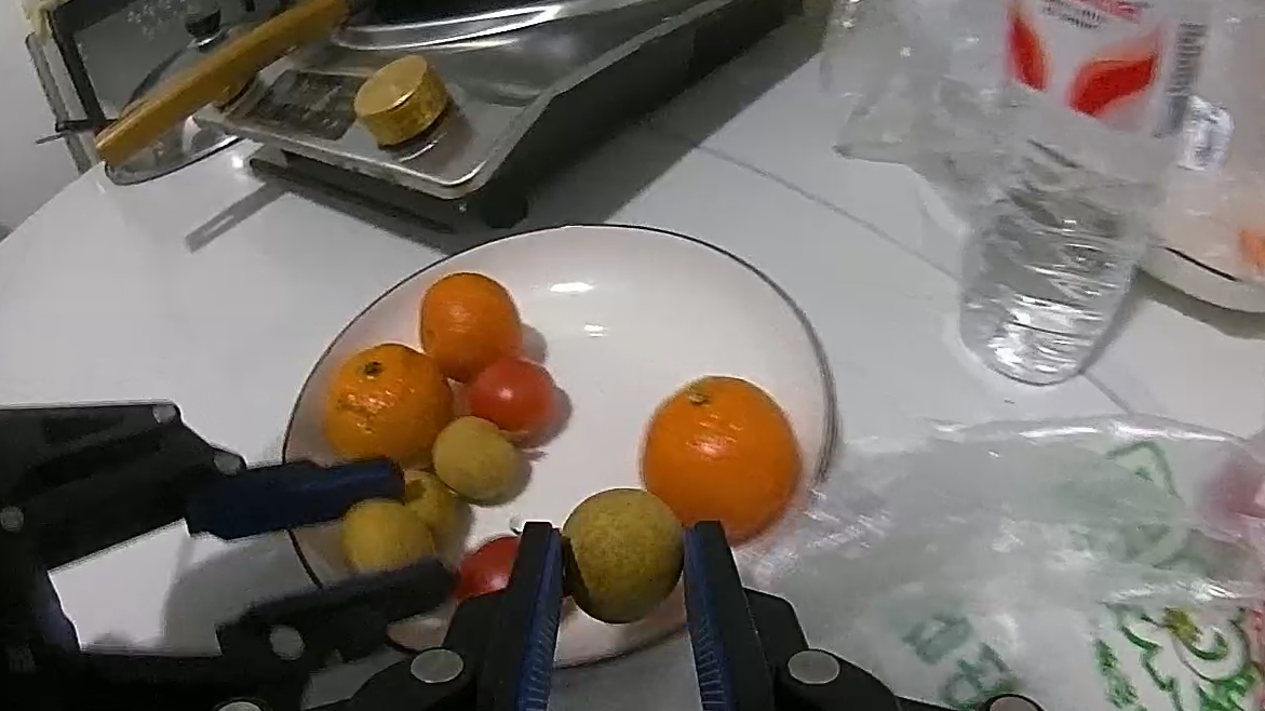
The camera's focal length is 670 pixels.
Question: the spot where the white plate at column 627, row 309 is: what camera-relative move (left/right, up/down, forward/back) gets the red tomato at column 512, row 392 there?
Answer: 3.7 cm to the right, 3.0 cm up, 4.6 cm forward

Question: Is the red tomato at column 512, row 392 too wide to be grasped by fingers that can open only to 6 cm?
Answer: no

